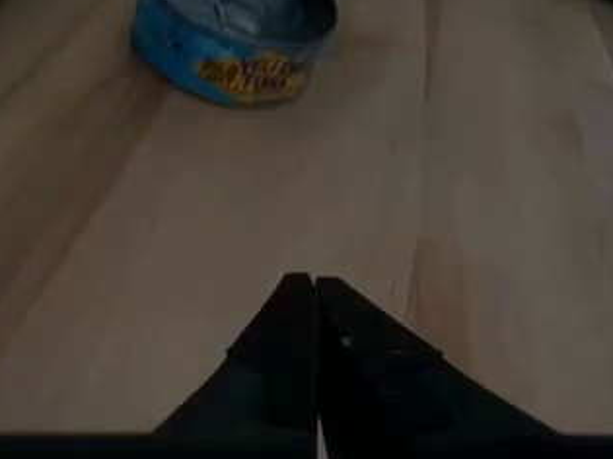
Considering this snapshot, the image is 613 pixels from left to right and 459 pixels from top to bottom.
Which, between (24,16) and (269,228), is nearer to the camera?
(269,228)

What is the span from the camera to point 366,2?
368 mm

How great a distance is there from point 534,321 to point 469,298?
26mm

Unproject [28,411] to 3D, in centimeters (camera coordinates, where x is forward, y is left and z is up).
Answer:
(15.1, 6.8, -4.4)

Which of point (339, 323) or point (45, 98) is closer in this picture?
point (339, 323)

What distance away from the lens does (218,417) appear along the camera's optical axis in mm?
61

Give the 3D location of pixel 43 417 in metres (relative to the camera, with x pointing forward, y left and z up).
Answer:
(0.152, 0.064, -0.046)

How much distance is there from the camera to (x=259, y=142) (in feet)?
0.820

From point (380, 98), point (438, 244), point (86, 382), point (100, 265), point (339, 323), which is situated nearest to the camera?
point (339, 323)

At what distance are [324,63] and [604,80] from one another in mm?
211

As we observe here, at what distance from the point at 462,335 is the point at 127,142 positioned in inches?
5.34

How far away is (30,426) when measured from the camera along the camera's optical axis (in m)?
0.149

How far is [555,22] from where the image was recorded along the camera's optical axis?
17.87 inches

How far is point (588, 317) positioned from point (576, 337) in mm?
15

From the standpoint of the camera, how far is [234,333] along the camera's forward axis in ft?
0.617

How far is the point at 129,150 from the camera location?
0.222m

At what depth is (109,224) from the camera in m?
0.197

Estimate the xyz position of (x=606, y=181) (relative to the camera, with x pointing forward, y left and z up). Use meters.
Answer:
(0.327, -0.151, 0.024)

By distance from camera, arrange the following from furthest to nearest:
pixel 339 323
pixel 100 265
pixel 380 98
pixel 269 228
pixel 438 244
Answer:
pixel 380 98 > pixel 438 244 > pixel 269 228 > pixel 100 265 > pixel 339 323

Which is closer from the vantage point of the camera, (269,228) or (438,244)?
(269,228)

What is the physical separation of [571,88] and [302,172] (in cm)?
22.3

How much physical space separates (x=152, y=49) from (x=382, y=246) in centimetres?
12.1

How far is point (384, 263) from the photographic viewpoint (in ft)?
0.757
